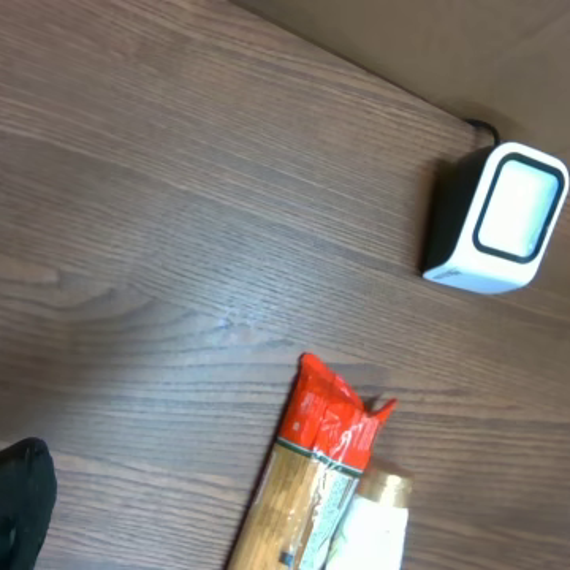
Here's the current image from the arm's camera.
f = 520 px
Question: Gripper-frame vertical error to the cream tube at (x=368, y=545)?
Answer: down: 0.287 m

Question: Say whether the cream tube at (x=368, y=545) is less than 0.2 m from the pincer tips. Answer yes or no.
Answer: no

